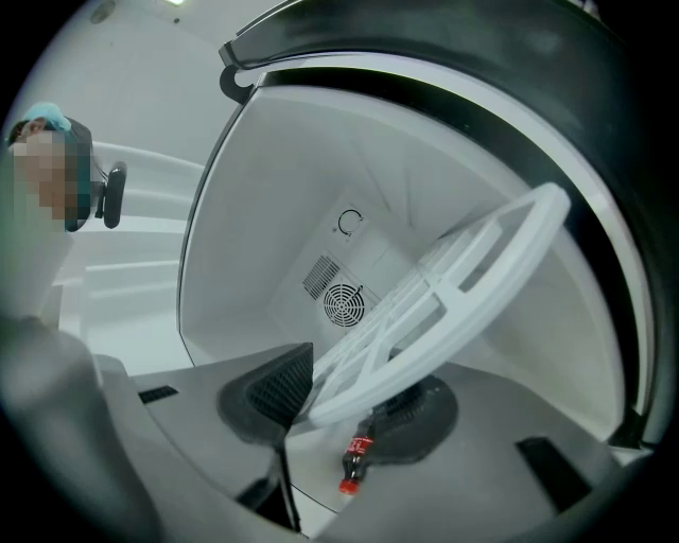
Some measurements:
Estimate how far the spot at pixel 455,277 lies from the spot at pixel 406,187 in the physical scene. Tell me briefly.
Answer: It's about 0.071 meters.
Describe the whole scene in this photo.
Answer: A wide-angle view looks into a small white fridge-like compartment with a dark lid or door, where a white slatted rack is tilted at an angle and a dark bottle with a red cap and label lies near the gripper. Grey gripper parts with black textured pads reach in from the bottom. At the left, a person wearing a light blue head covering is partly visible, with part of the image pixelated.
The spot at pixel 289,291 is how far from the spot at pixel 277,290? Tell me briefly.
Answer: They're about 0.030 meters apart.
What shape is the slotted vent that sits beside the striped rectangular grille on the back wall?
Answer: The vent is round, with slots arranged in concentric rings.
The spot at pixel 199,294 is how far from the camera? Tell me briefly.
Answer: 0.196 meters or so.
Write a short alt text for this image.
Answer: Fisheye view of a robot-style gripper at an open white cooler holding a tilted white rack and a red-capped bottle.
